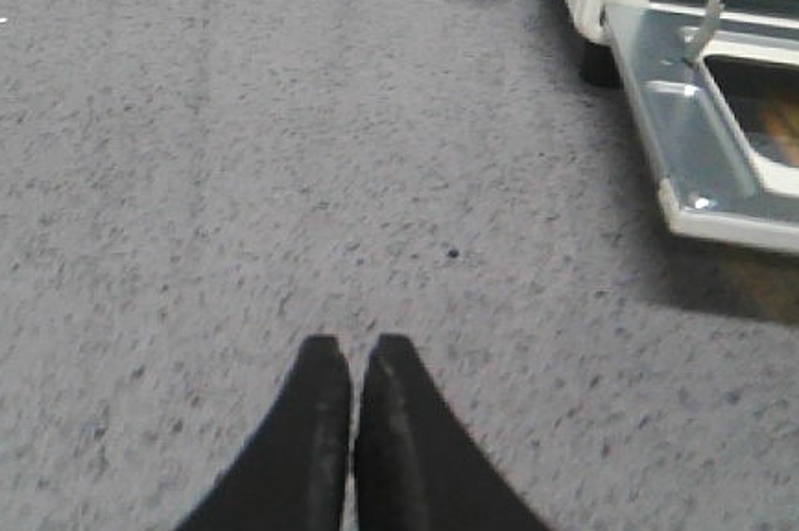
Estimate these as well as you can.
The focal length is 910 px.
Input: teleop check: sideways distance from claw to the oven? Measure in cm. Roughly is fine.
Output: right: 17
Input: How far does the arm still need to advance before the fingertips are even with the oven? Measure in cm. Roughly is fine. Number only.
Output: 26
